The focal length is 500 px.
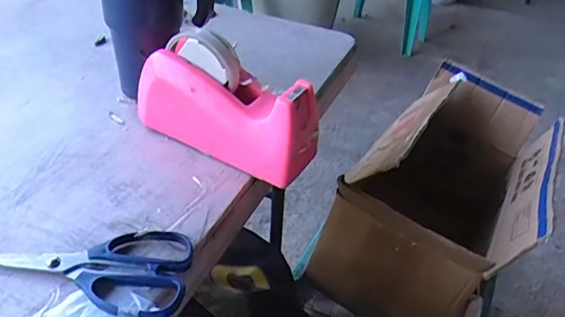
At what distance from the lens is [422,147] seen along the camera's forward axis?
1.12m

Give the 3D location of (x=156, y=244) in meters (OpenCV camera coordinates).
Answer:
(-0.110, 0.075, 0.437)

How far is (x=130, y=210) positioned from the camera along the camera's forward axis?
463mm

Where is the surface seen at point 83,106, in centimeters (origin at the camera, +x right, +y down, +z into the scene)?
(-23.6, -6.2, 59.6)

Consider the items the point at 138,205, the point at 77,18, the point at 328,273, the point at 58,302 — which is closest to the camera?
the point at 58,302

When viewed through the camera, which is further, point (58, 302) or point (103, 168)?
point (103, 168)

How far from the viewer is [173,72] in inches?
19.69

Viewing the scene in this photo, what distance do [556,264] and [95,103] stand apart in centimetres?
133.0

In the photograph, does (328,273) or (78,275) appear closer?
(78,275)

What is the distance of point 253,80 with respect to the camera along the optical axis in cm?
50.7

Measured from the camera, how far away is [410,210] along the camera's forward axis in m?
1.20

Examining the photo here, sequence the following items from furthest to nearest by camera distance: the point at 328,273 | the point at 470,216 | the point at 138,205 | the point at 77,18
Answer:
the point at 470,216 > the point at 328,273 > the point at 77,18 > the point at 138,205

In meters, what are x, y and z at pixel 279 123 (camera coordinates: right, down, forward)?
(-0.002, -0.033, 0.464)

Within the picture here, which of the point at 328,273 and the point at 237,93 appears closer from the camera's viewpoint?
the point at 237,93

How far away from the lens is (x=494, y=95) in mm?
1055

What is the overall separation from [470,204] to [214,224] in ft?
2.77

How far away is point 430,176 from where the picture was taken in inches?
45.29

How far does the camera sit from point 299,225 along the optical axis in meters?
1.48

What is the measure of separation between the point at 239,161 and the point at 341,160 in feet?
4.12

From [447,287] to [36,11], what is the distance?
769mm

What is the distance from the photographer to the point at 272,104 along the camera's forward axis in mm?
473

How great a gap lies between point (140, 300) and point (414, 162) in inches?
33.98

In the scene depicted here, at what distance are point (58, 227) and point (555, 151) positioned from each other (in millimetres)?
777
